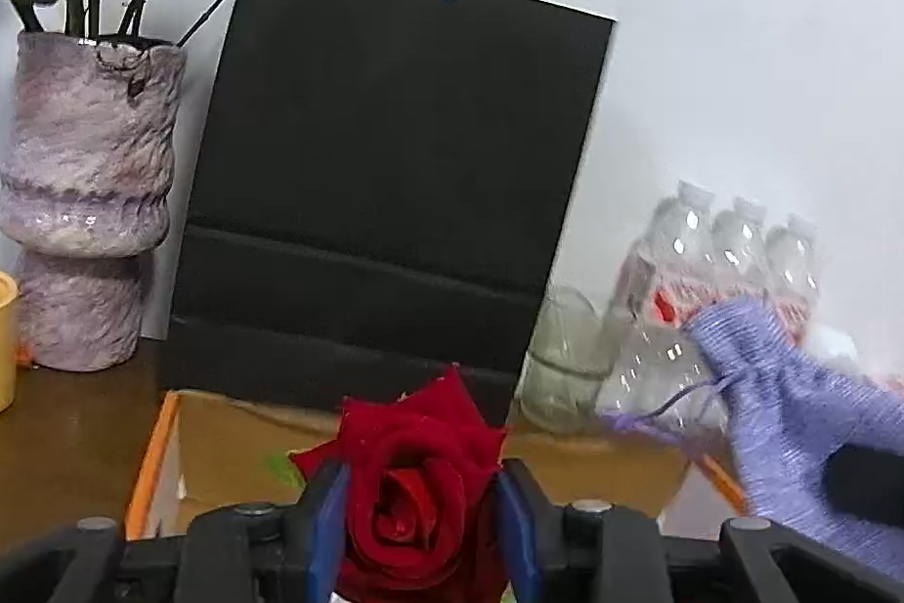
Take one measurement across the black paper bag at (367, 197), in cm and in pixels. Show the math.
Physical size: about 25.2 cm
Edge pixels: (197, 155), (558, 245)
Size in the image = sqrt((558 - 197)^2 + (245 - 155)^2) = 372 px
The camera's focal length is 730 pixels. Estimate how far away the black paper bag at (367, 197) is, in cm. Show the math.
Depth = focal length * physical size / size in the image = 730 * 25.2 / 372 = 49.5 cm
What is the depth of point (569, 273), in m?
0.646
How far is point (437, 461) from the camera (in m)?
0.146
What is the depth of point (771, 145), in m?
0.628
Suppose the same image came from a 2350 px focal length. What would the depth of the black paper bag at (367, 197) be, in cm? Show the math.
Depth = focal length * physical size / size in the image = 2350 * 25.2 / 372 = 159.2 cm
